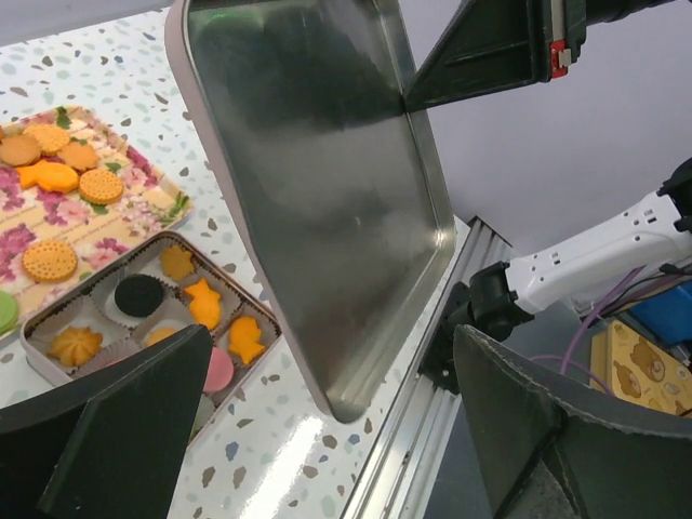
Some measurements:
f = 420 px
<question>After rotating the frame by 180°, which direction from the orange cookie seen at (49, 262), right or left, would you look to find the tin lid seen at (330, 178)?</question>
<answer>left</answer>
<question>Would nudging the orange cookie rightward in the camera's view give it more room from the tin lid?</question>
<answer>no</answer>
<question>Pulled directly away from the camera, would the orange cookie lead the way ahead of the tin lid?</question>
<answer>yes</answer>
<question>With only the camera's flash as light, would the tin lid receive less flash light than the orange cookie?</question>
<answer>no</answer>
